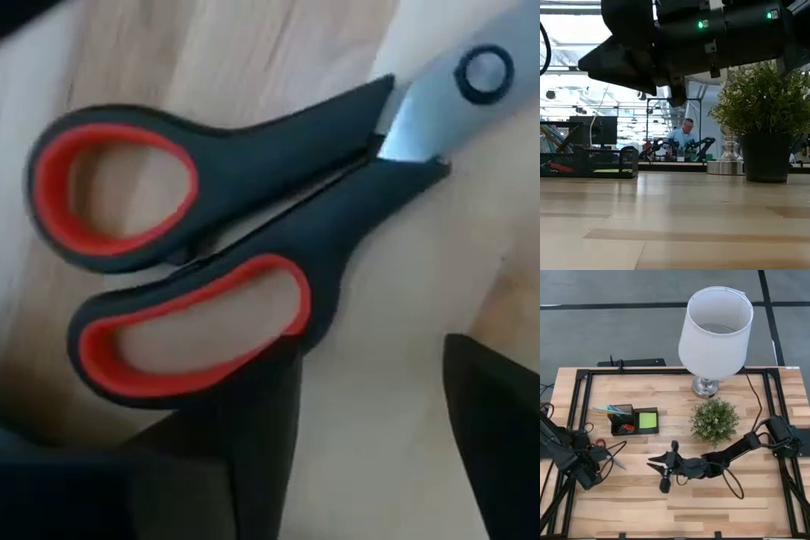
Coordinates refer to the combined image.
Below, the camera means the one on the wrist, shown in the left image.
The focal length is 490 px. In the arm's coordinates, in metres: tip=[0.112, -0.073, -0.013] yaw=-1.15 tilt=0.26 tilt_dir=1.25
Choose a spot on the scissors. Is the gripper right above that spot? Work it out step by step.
Scissors: pixel (224, 225)
Going straight down, the gripper lands at: (378, 353)
Error right in the image ≈ -0.036 m
Error up in the image ≈ 0.029 m
Image right, in the arm's axes = (cos(yaw), sin(yaw)) = (cos(-1.15), sin(-1.15)) = (0.408, -0.913)
Image up, in the arm's axes = (-sin(yaw), cos(yaw)) = (0.913, 0.408)
Move = error right × image right + error up × image up = -0.036 × (0.408, -0.913) + 0.029 × (0.913, 0.408) = (0.012, 0.045) m
New position = tip + move = (0.112, -0.073) + (0.012, 0.045) = (0.124, -0.028) m
Distance to move = √(0.012² + 0.045²) = 0.047 m
Lined up (within 0.02 m)? 0.047 ≥ 0.02, so no
